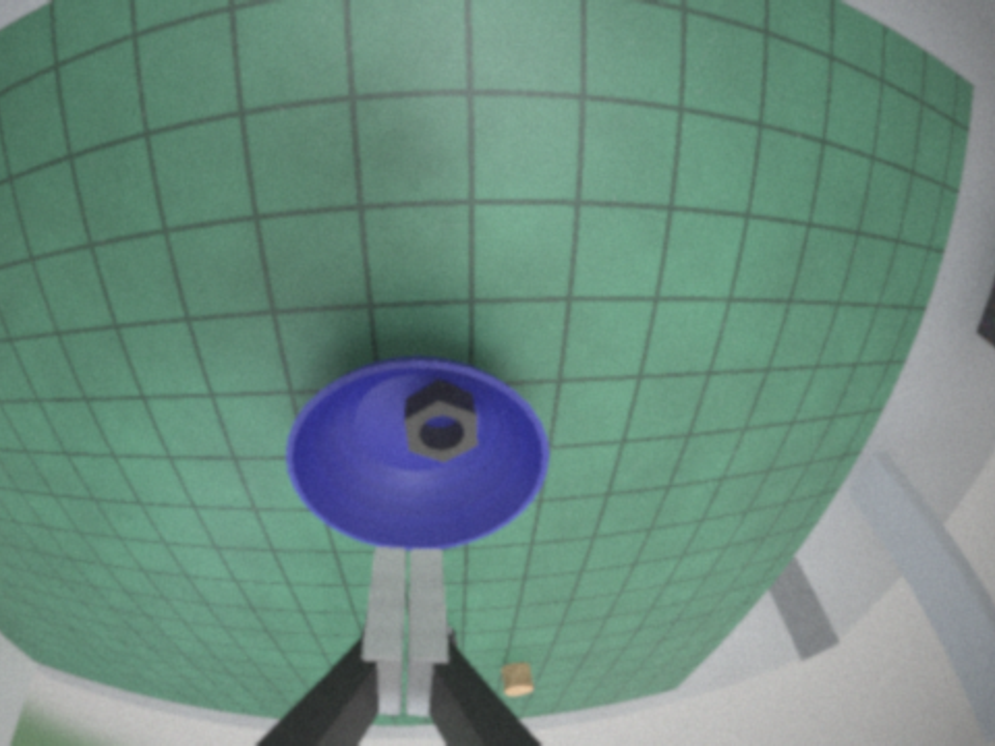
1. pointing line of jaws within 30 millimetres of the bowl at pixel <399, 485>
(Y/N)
N
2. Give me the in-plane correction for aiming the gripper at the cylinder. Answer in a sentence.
For the TCP to aim directly at the cylinder, the required in-plane correction is 97 millimetres to the right and 334 millimetres down.
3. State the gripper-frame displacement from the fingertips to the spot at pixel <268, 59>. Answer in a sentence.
To land the fingertips on the spot at pixel <268, 59>, translate the gripper 54 millimetres to the left, 151 millimetres up and 87 millimetres forward.
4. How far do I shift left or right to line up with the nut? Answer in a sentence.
The horizontal offset in the image from the tool tip to the nut is 13 millimetres to the right.
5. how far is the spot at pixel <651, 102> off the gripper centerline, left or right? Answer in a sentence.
The left-right offset of the spot at pixel <651, 102> with respect to the end effector is 97 millimetres to the right.
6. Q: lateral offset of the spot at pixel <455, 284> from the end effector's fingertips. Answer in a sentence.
Measured left/right from the fingertips, the spot at pixel <455, 284> sits 18 millimetres to the right.
